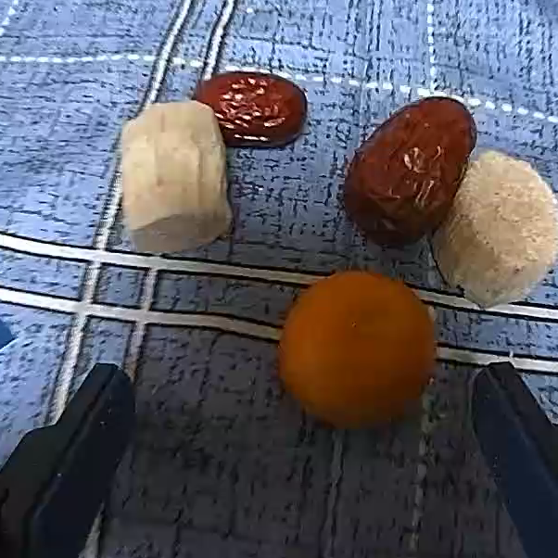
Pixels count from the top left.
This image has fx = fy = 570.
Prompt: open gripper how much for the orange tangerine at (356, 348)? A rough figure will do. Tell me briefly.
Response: Side to side, the width of the orange tangerine at (356, 348) is about 3 cm.

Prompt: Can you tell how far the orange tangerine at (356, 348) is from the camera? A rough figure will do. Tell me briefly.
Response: Along the camera's viewing axis, the orange tangerine at (356, 348) is 11 cm out.

